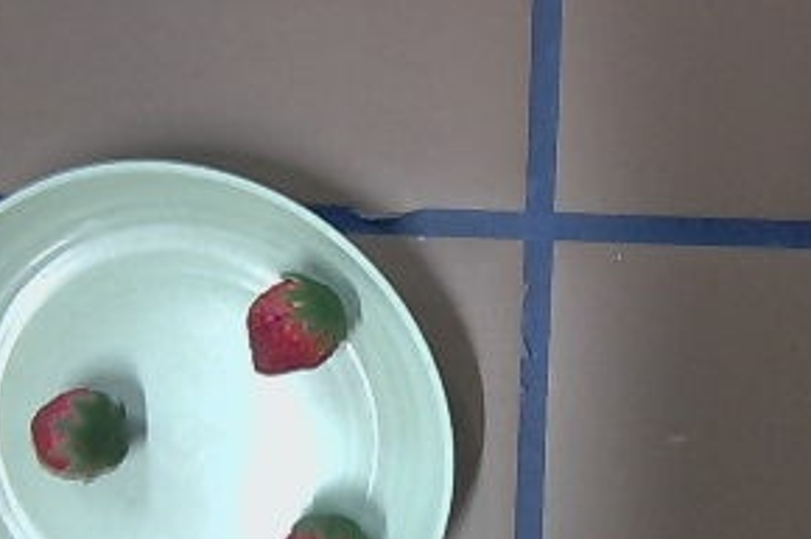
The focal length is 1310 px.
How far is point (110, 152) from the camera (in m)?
0.450
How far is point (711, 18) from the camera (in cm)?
43.1
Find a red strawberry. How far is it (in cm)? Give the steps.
Pixel: (295, 316)
Endpoints: (250, 331), (346, 312)
Apparent span = √((346 − 250)² + (331 − 312)²) = 98 px
Actual span ≈ 3.2 cm
Distance from the camera = focal length × actual span / apparent span = 1310 × 3.2 / 98 = 42.8 cm
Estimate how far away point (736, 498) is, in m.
0.460
